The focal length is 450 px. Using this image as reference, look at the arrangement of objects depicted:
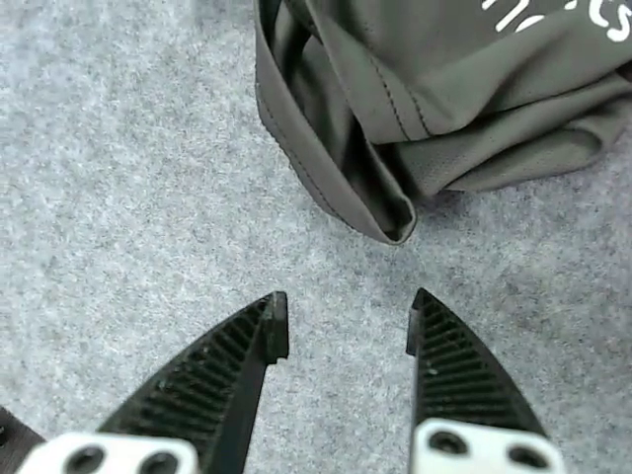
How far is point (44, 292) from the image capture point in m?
0.225

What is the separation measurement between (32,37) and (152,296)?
0.463ft

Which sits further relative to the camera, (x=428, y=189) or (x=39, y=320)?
(x=39, y=320)

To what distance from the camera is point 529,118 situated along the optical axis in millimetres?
139

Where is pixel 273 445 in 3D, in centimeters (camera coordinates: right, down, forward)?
(-1.4, 9.7, 20.5)

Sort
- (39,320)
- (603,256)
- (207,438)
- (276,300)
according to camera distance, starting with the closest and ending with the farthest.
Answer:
(207,438) < (276,300) < (603,256) < (39,320)

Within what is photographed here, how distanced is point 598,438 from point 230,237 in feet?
0.569

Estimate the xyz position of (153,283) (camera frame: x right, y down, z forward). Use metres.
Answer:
(-0.072, 0.025, 0.214)

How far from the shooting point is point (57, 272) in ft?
0.733

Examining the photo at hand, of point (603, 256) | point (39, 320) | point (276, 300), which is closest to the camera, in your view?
point (276, 300)

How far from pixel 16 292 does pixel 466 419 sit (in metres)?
0.229

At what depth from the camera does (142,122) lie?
8.32 inches

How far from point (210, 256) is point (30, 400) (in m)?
0.124

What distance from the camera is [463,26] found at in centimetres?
13.7

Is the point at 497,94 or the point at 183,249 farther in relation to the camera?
the point at 183,249

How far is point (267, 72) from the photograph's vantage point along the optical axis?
0.456 ft

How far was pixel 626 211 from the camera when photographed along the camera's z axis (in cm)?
17.3

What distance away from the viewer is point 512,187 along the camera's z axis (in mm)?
182

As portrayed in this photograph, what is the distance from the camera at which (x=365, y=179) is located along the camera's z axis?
0.154 meters

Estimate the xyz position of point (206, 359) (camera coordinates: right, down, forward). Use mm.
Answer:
(-22, 29, 102)

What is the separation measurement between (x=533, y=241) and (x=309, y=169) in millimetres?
101

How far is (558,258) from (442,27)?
10.3cm
